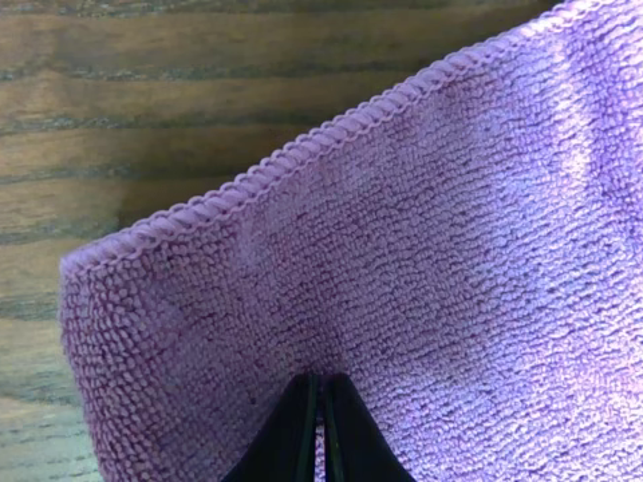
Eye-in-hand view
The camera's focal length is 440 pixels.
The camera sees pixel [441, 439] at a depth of 0.111 m.
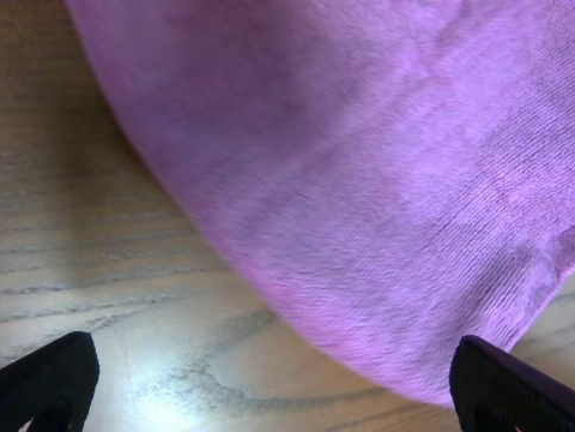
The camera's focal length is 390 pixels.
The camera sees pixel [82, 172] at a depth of 0.145 m.
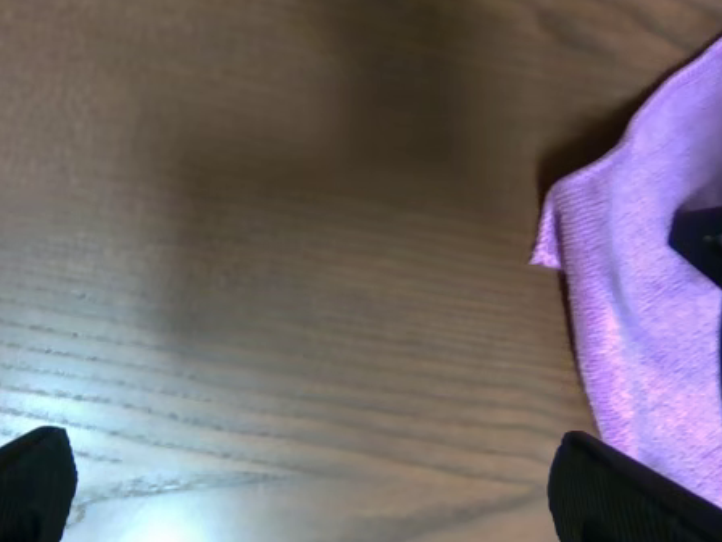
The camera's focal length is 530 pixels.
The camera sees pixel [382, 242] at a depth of 0.198 m.
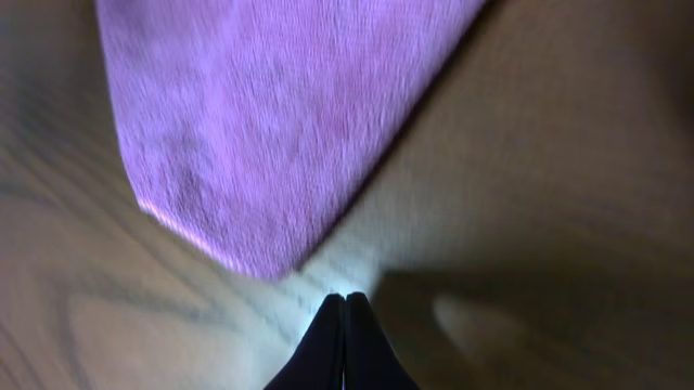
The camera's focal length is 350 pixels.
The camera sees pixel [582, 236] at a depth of 0.090 m.
